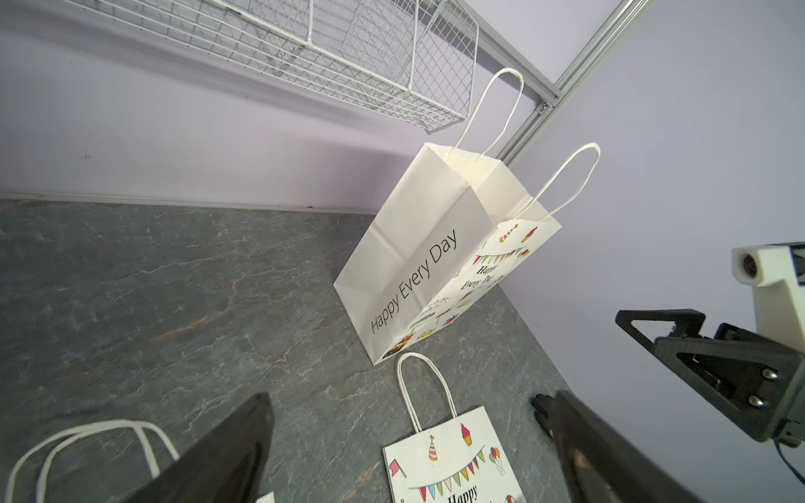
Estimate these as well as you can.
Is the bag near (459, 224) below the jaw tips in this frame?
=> no
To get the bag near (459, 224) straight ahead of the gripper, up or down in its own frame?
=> down
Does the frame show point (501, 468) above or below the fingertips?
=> below
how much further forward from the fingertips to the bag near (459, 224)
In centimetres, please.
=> 23.0 centimetres
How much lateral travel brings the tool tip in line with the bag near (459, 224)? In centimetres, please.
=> 6.0 centimetres to the right
